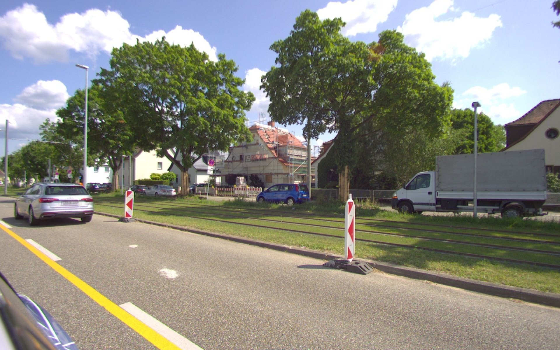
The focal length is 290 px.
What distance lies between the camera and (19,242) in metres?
7.40

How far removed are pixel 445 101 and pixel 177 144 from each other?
1974 centimetres

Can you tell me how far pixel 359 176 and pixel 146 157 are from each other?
166 feet

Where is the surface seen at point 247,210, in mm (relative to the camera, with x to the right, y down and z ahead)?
(-1675, 2061, 17080)

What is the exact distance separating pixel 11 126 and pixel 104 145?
16.6 m

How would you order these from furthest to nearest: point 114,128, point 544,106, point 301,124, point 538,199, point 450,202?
1. point 114,128
2. point 544,106
3. point 301,124
4. point 450,202
5. point 538,199

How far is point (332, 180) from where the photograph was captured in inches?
1204

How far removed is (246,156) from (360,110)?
2683cm

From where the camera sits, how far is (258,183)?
38.3 metres

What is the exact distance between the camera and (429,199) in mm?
13468

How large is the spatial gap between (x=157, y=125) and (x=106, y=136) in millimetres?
19589

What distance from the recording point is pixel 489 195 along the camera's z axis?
11939 mm

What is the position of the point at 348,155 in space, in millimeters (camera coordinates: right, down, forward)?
(4077, -1016, 16284)

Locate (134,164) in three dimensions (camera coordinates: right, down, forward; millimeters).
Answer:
(-29405, -2026, 60437)

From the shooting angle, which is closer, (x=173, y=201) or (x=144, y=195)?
(x=173, y=201)

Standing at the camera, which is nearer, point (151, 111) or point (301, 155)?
point (151, 111)

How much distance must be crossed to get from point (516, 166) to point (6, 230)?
18.0 meters

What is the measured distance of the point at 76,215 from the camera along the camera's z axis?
8803mm

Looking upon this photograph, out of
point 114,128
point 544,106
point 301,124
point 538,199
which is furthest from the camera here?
point 114,128

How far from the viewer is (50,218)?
8.46 meters

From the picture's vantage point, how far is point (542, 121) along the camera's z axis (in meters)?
21.2

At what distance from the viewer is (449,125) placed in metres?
14.1
